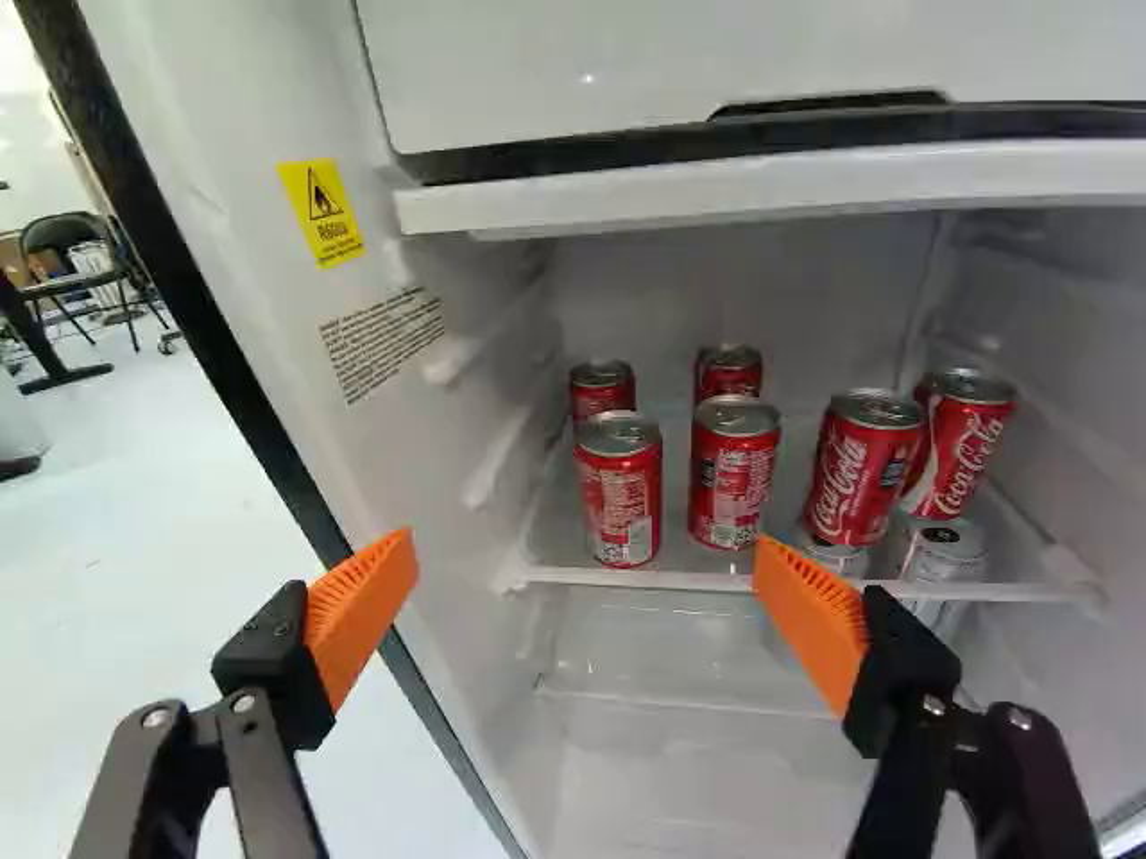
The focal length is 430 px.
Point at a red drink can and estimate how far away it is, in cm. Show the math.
Location: (602, 385)
Edges: (570, 392), (634, 387)
Apparent size = √((634 - 570)² + (392 - 387)²) = 64 px
True size ≈ 5.3 cm
Distance from the camera = focal length × true size / apparent size = 430 × 5.3 / 64 = 35.6 cm
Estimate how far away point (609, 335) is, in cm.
48.0
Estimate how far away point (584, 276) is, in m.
0.45
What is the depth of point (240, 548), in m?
0.90
